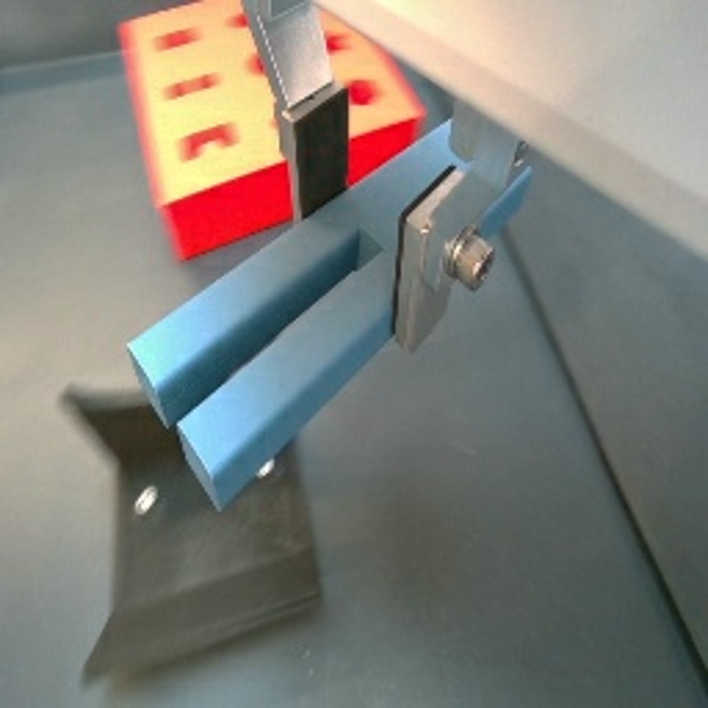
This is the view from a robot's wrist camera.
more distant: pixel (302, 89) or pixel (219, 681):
Pixel (219, 681).
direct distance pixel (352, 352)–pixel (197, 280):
27.3 centimeters.
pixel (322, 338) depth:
12.3 centimeters.
